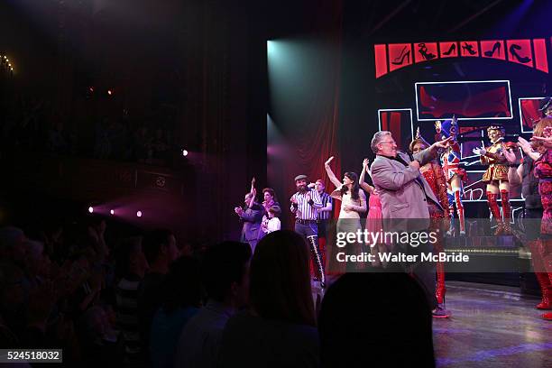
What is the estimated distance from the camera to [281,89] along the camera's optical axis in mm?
11250

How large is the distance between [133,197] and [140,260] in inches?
311

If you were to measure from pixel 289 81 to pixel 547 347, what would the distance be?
9189 mm

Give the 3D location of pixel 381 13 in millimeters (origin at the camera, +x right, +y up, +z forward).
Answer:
(3157, 5065, 12586)

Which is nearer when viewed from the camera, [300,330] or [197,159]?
[300,330]

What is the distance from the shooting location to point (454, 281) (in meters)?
8.37

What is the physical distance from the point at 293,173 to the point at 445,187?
5.62 m

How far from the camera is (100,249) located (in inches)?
152

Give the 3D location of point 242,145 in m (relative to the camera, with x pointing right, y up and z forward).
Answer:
(-0.81, 0.92, 10.12)

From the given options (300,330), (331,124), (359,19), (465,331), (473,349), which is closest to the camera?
(300,330)

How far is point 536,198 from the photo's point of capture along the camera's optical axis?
16.7ft

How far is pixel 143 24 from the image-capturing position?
12852mm

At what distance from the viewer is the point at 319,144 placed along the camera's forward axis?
980cm

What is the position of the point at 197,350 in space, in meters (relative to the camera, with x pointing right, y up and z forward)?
(-0.31, -0.65, 1.66)

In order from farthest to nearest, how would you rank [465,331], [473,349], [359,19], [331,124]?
[359,19] > [331,124] > [465,331] > [473,349]

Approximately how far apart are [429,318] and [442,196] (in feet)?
16.8

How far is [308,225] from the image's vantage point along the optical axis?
7586 millimetres

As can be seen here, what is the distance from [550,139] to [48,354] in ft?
15.6

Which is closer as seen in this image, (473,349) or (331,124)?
(473,349)

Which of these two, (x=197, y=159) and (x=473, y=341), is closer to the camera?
(x=473, y=341)

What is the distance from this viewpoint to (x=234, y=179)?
10.0 metres

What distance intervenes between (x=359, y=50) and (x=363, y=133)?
2.52 metres

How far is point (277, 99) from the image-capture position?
11320 mm
